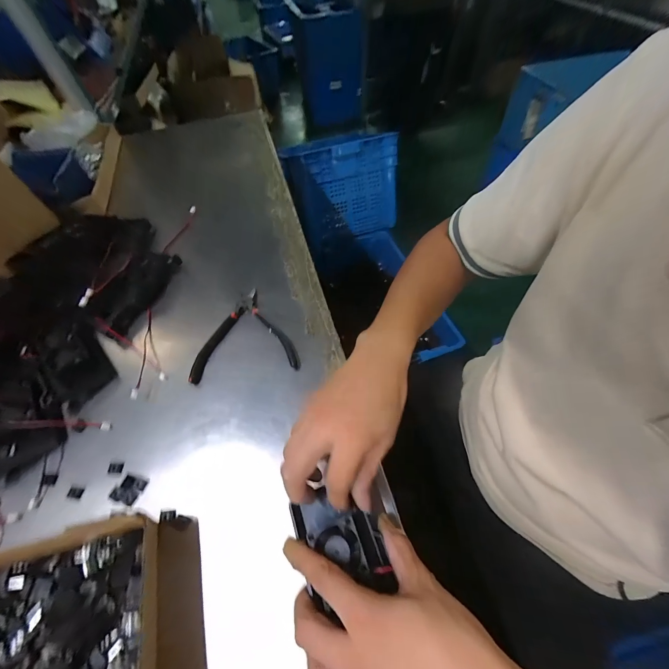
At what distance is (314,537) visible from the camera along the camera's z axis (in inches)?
9.50

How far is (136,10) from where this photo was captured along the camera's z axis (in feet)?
5.711

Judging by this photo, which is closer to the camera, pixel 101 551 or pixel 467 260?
pixel 101 551

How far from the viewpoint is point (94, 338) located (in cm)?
40.0

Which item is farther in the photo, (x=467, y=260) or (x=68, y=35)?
(x=68, y=35)

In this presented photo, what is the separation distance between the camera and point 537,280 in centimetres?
28.5

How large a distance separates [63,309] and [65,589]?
1.099 feet

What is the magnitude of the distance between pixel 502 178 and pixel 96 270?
54.6cm

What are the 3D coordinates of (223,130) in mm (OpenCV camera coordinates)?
(-269, -492, 720)

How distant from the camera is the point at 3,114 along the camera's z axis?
26.99 inches

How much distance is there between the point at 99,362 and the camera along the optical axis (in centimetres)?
38.3

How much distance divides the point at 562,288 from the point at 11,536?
0.565 metres

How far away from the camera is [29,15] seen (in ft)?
1.895

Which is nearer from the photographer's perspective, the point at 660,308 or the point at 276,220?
the point at 660,308

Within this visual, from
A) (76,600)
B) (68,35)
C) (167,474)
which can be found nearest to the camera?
(76,600)

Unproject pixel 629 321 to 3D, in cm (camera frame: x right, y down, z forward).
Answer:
(21.8, -0.9, 22.0)

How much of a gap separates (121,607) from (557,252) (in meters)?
0.462

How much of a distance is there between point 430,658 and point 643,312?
10.26 inches

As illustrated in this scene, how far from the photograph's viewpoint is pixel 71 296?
1.369 feet

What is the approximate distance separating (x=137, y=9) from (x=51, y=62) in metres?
1.851

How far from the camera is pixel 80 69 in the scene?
3.084ft

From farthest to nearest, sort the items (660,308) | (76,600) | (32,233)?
(32,233) → (76,600) → (660,308)

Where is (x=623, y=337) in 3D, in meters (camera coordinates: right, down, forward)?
(0.219, 0.002, 0.226)
